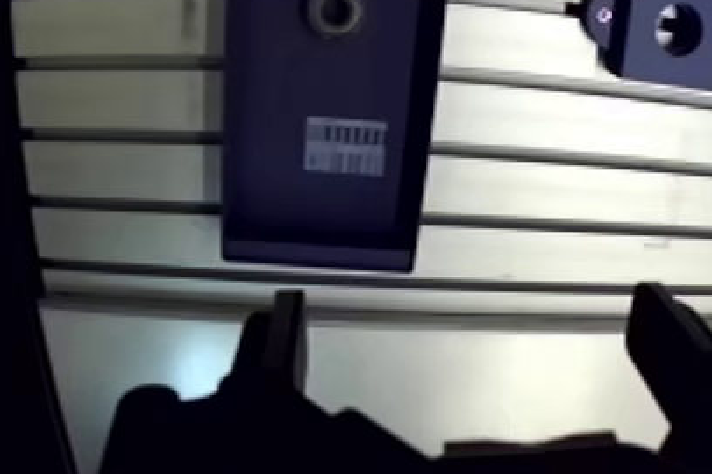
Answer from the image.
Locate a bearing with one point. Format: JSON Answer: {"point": [334, 11]}
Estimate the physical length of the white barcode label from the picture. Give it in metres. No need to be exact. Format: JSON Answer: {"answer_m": 0.05}
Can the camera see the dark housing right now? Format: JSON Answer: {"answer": true}
